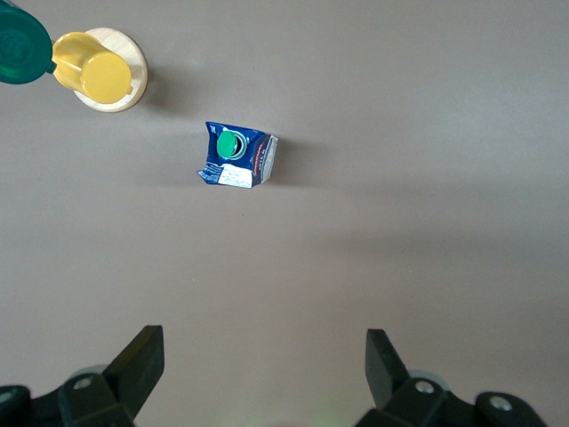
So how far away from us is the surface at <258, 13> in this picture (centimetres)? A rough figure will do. 55 centimetres
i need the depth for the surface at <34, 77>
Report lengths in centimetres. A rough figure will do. 33 centimetres
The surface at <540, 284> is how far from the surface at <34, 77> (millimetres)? 798 millimetres
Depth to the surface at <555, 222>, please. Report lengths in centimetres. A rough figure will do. 59 centimetres
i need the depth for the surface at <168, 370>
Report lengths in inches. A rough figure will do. 27 inches
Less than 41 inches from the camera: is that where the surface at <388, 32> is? yes
